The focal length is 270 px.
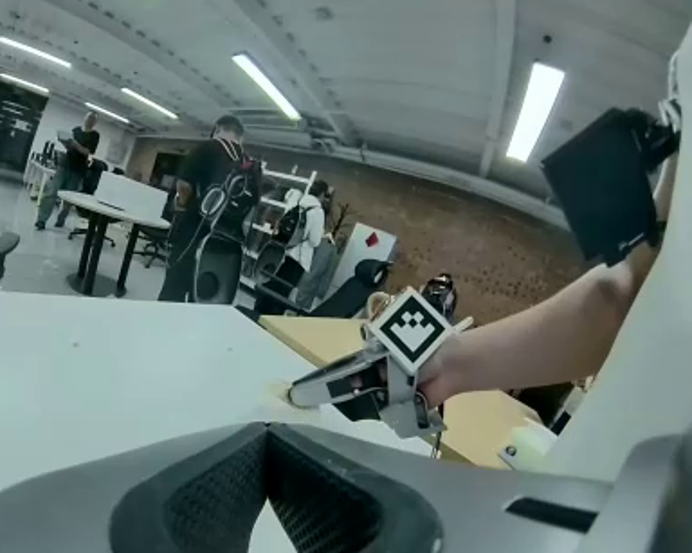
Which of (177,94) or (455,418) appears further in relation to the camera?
(177,94)

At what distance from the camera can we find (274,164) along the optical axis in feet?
14.770

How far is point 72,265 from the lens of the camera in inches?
71.98

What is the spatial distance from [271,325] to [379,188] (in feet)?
12.073

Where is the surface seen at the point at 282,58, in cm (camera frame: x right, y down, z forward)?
(-51.9, -229.6, 242.5)

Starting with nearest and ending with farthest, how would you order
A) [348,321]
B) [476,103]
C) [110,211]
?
[348,321], [110,211], [476,103]

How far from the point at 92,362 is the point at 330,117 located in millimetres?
3834

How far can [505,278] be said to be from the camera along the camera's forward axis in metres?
3.501

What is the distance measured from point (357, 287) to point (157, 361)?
135.2 centimetres

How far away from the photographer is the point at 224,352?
438 mm

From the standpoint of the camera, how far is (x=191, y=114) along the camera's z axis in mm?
4066

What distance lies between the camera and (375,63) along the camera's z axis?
2.426 m

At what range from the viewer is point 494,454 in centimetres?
55.8

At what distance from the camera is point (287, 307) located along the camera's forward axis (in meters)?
1.210

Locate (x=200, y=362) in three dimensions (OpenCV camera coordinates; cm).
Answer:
(-21.9, 13.6, 36.7)

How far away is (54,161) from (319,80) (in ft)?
16.288

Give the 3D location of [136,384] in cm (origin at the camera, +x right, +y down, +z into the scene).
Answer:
(-24.2, 13.1, 24.5)

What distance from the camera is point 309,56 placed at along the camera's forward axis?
98.93 inches

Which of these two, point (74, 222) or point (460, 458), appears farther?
point (74, 222)

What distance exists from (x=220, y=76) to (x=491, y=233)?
13.878ft

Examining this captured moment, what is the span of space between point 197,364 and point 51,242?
358.1 cm

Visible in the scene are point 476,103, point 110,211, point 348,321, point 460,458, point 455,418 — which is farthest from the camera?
point 476,103

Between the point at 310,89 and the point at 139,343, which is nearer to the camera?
the point at 139,343
